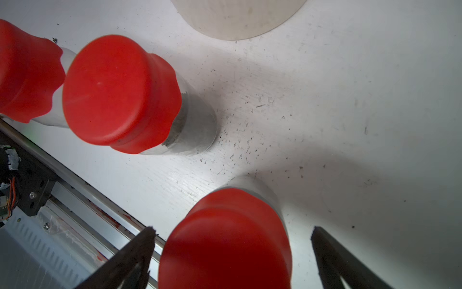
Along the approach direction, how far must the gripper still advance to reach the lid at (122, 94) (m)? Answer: 0.031
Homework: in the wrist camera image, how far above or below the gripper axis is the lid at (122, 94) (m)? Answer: up: 0.069
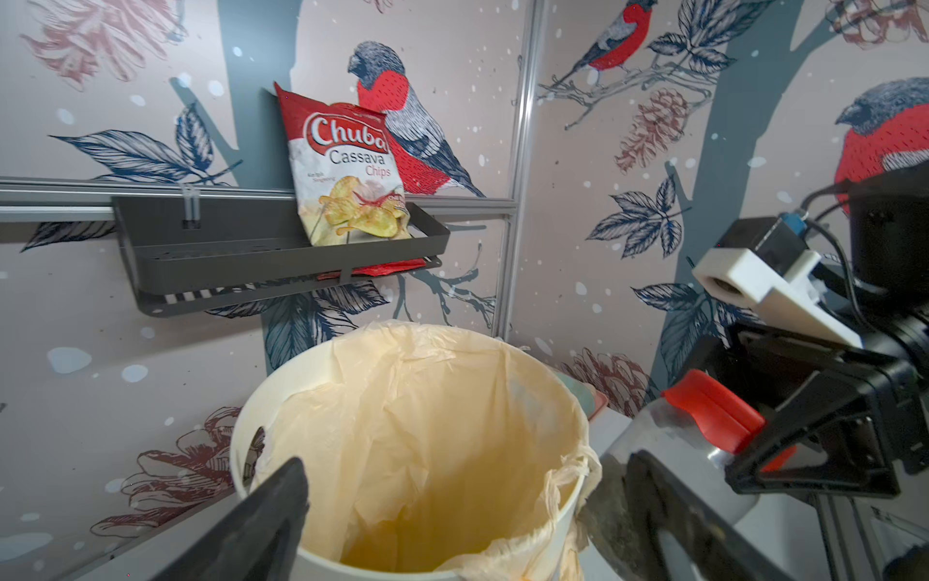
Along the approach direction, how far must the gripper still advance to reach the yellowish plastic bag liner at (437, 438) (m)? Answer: 0.214
